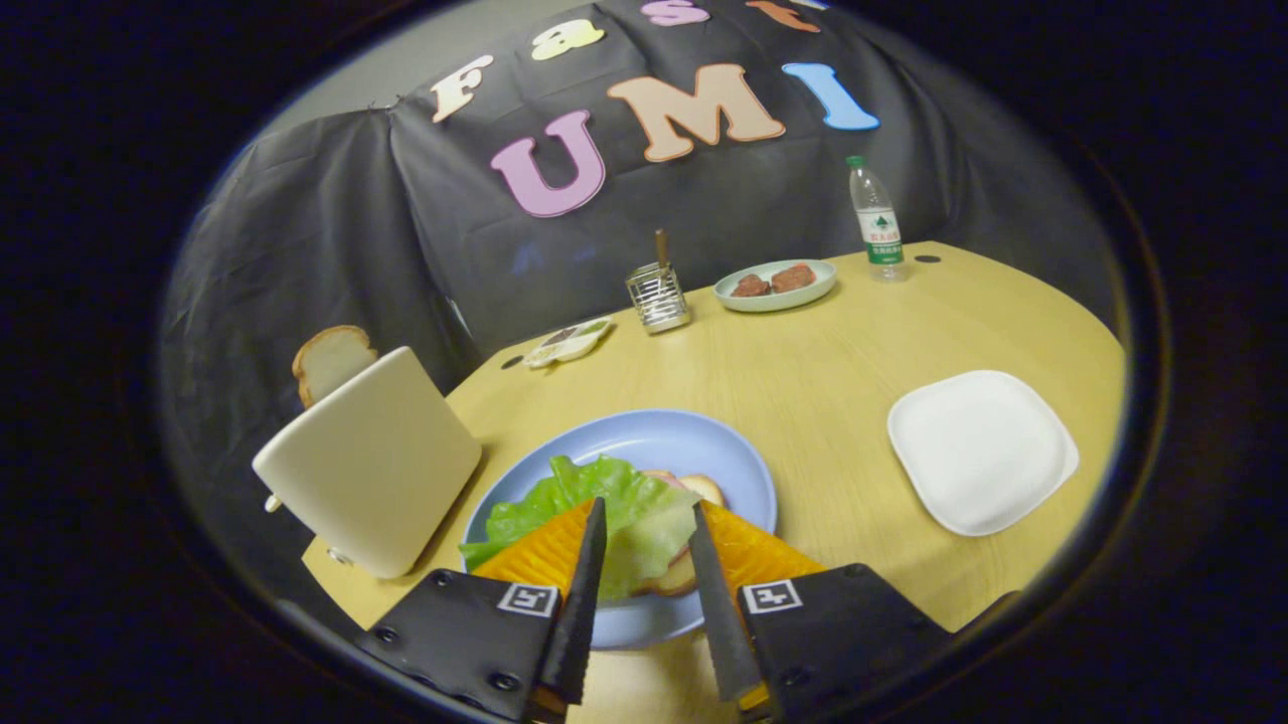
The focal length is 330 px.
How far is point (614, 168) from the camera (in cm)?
67.5
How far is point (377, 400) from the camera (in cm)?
21.8
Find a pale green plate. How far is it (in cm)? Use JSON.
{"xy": [775, 285], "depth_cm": 49.9}
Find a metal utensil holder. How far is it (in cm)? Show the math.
Pixel: (657, 297)
Opposite edges: (634, 306), (680, 289)
Apparent size = √((680 − 634)² + (306 − 289)²) = 49 px
Actual size ≈ 8.1 cm
Depth = focal length × actual size / apparent size = 330 × 8.1 / 49 = 54.6 cm
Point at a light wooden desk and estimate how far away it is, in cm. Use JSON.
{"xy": [805, 382], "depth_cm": 28.4}
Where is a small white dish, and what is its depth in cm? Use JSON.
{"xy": [569, 342], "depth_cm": 61.6}
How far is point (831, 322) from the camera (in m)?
0.369
